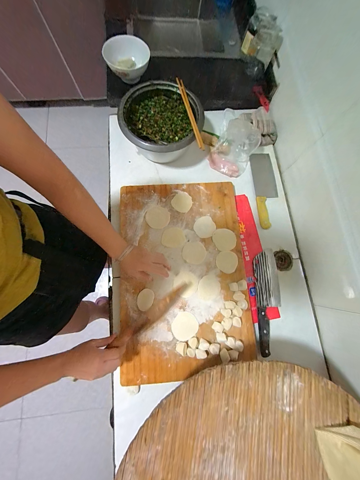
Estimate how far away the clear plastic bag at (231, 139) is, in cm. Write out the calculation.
Opposite edges: (245, 115), (222, 174)
Actual size ≈ 21.1 cm
Apparent size = √((245 − 222)² + (174 − 115)²) = 63 px
Focal length ≈ 180 px
Distance from the camera = focal length × actual size ÷ apparent size = 180 × 21.1 ÷ 63 = 60.3 cm
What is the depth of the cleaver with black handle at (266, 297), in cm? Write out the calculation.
Opposite edges: (261, 251), (270, 355)
Actual size ≈ 31.2 cm
Apparent size = √((270 − 261)² + (355 − 251)²) = 104 px
Distance from the camera = focal length × actual size ÷ apparent size = 180 × 31.2 ÷ 104 = 54.0 cm
